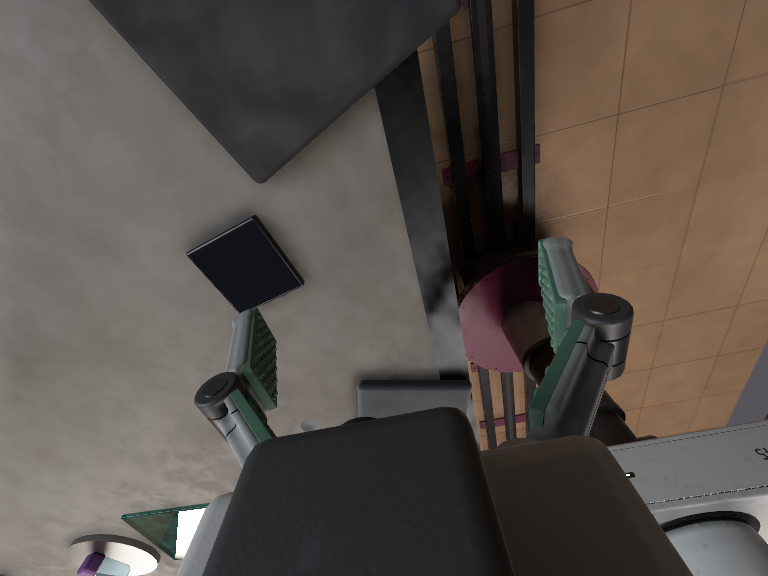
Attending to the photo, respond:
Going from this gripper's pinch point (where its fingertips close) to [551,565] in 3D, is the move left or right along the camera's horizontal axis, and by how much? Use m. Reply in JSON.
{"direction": "right", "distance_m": 0.016}

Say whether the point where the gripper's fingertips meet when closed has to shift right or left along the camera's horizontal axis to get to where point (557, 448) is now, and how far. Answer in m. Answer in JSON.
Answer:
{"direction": "right", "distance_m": 0.023}

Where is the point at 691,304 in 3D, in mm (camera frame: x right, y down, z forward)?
(1317, 71, 1338)

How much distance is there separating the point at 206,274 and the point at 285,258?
3.51 inches

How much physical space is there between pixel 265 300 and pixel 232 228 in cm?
8.8

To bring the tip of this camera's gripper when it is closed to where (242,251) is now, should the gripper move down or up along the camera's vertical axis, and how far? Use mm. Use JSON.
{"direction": "up", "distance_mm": 42}

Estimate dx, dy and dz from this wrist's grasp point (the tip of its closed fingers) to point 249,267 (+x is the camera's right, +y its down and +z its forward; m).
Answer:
(-0.151, -0.026, 0.178)

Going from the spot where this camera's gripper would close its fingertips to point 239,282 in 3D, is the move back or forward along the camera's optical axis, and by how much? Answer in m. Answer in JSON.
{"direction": "forward", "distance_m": 0.187}

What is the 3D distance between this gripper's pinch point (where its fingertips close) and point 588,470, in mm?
115

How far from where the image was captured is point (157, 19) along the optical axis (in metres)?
0.228

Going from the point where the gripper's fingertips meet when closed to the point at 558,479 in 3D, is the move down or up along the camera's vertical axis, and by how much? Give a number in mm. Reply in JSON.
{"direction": "down", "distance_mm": 27}

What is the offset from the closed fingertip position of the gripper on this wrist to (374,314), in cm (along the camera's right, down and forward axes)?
(-1.8, 2.9, 22.6)

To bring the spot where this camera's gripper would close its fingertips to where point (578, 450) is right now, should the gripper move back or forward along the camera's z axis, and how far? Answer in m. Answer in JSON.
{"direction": "back", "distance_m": 0.106}

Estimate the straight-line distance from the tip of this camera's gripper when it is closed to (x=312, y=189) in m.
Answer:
0.195

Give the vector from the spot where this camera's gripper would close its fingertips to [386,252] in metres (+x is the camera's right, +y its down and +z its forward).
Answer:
(-0.003, -0.042, 0.184)

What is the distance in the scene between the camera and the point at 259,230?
0.316m

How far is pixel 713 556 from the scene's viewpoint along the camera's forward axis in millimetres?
414

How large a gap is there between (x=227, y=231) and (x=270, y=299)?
0.086 m

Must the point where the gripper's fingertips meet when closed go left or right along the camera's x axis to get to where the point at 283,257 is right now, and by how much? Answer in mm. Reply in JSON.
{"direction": "left", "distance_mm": 113}

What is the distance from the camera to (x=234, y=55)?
0.786ft
